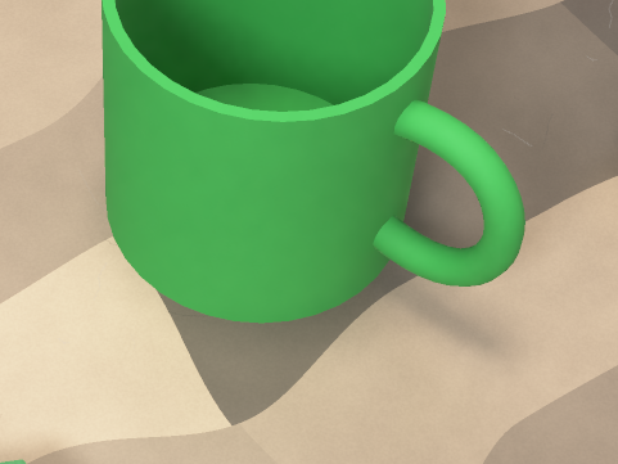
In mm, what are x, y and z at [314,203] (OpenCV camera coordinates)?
(1, -7, 428)

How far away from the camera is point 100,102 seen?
50.7 centimetres

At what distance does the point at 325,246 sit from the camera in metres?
0.444

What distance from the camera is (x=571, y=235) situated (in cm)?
49.2

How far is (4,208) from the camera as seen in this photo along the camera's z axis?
0.482 meters

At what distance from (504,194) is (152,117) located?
3.35 inches

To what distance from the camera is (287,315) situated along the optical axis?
1.527 feet

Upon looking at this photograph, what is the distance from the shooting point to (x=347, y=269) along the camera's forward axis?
45.9 cm

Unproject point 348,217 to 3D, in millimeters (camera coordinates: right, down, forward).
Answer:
(10, -4, 439)

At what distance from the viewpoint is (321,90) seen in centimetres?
50.7

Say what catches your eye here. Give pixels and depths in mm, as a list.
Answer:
- mug (280, 39): 495 mm

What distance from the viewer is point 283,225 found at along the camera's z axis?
432mm
